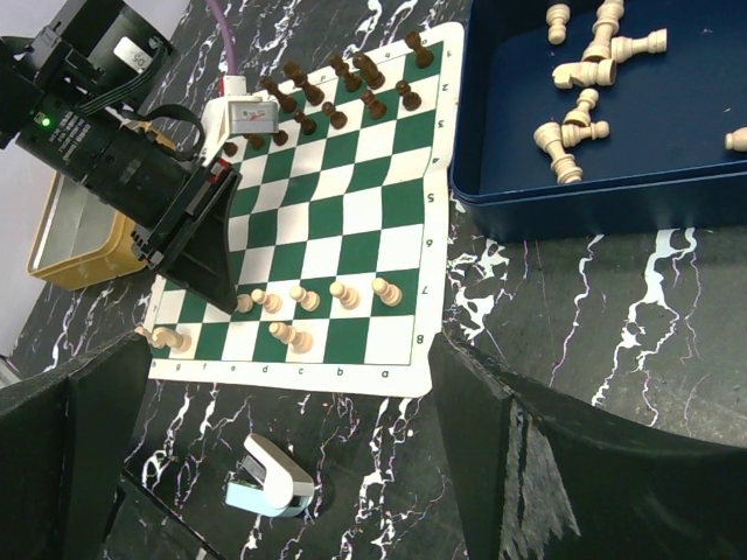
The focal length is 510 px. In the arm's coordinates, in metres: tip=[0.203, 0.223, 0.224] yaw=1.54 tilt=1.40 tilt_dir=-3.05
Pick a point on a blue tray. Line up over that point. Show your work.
Blue tray: pixel (725, 84)
Going straight down, the gripper lands at: (501, 447)
Error right in the image ≈ 0.172 m
Error up in the image ≈ 0.190 m
Image right, in the arm's axes = (cos(yaw), sin(yaw)) = (cos(1.54), sin(1.54)) = (0.031, 1.000)
Image up, in the arm's axes = (-sin(yaw), cos(yaw)) = (-1.000, 0.031)
Move = error right × image right + error up × image up = 0.172 × (0.031, 1.000) + 0.190 × (-1.000, 0.031) = (-0.185, 0.178) m
New position = tip + move = (0.203, 0.223) + (-0.185, 0.178) = (0.018, 0.401) m
Distance to move = √((-0.185)² + 0.178²) = 0.257 m
Lined up before the move (within 0.02 m)? 0.257 ≥ 0.02, so no
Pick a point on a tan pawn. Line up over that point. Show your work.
Tan pawn: pixel (626, 47)
Going straight down, the gripper lands at: (501, 447)
Error right in the image ≈ 0.135 m
Error up in the image ≈ 0.238 m
Image right, in the arm's axes = (cos(yaw), sin(yaw)) = (cos(1.54), sin(1.54)) = (0.031, 1.000)
Image up, in the arm's axes = (-sin(yaw), cos(yaw)) = (-1.000, 0.031)
Move = error right × image right + error up × image up = 0.135 × (0.031, 1.000) + 0.238 × (-1.000, 0.031) = (-0.234, 0.142) m
New position = tip + move = (0.203, 0.223) + (-0.234, 0.142) = (-0.031, 0.365) m
Distance to move = √((-0.234)² + 0.142²) = 0.274 m
Lined up before the move (within 0.02 m)? 0.274 ≥ 0.02, so no
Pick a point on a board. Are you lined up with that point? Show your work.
Board: pixel (341, 198)
Going straight down, the gripper lands at: (501, 447)
Error right in the image ≈ -0.095 m
Error up in the image ≈ 0.222 m
Image right, in the arm's axes = (cos(yaw), sin(yaw)) = (cos(1.54), sin(1.54)) = (0.031, 1.000)
Image up, in the arm's axes = (-sin(yaw), cos(yaw)) = (-1.000, 0.031)
Move = error right × image right + error up × image up = -0.095 × (0.031, 1.000) + 0.222 × (-1.000, 0.031) = (-0.225, -0.088) m
New position = tip + move = (0.203, 0.223) + (-0.225, -0.088) = (-0.022, 0.135) m
Distance to move = √((-0.225)² + (-0.088)²) = 0.242 m
Lined up (within 0.02 m)? 0.242 ≥ 0.02, so no
